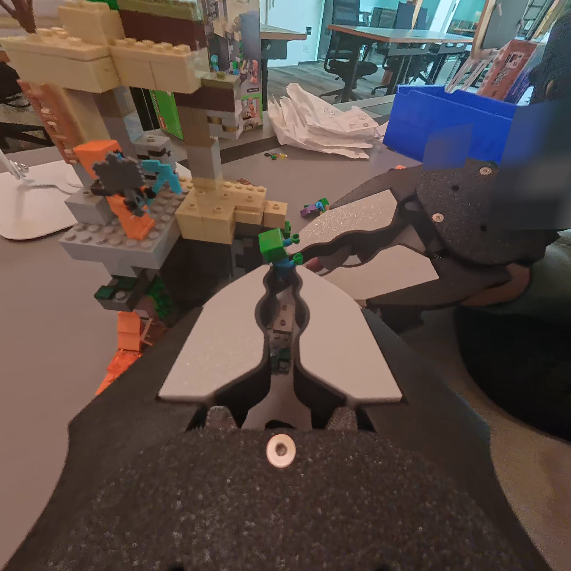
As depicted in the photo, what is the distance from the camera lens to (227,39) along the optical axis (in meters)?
0.396

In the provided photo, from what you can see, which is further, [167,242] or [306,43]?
[306,43]

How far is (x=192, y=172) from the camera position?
6.14 inches

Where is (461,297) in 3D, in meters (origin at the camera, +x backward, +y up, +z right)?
(-0.124, -0.006, 0.091)

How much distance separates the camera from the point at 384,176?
15.9 centimetres

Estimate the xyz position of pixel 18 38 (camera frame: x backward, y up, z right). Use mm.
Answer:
(-92, 95, -103)

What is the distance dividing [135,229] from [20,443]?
0.150 metres

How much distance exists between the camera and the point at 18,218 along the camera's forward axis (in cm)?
26.4

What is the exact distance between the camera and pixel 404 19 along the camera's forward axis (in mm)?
3365

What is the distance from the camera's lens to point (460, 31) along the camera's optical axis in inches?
178.78

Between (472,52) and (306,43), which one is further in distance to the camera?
(306,43)

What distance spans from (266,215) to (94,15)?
0.115m

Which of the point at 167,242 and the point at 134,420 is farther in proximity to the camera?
the point at 167,242

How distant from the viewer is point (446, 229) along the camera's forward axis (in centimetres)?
13.4

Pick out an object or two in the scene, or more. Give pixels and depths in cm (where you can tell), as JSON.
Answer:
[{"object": "lego box", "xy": [235, 77], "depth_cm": 12.6}, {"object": "lego build", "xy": [216, 213], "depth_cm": 14.5}, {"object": "blue bin", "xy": [448, 123]}]

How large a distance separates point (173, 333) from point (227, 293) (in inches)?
1.07

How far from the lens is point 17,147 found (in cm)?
173.2

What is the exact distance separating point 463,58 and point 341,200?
5.608 meters
